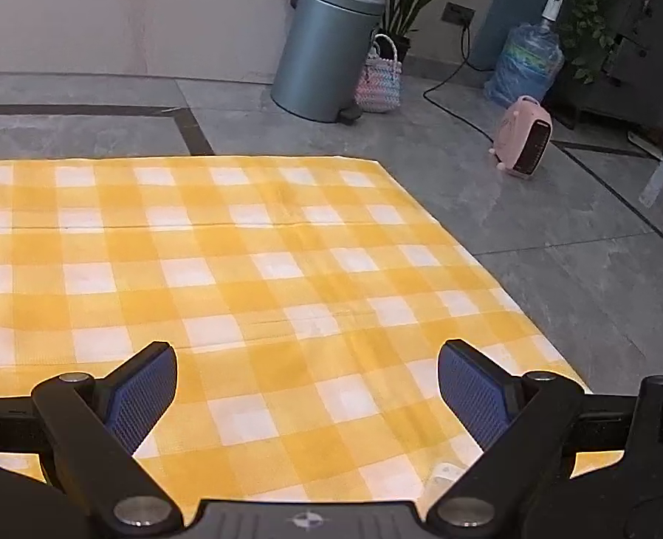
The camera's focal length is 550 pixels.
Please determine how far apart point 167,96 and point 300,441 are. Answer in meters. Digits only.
1.29

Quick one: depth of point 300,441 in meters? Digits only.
0.26

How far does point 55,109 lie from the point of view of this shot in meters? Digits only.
1.14

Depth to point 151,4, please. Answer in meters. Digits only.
1.27

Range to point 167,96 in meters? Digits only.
1.36

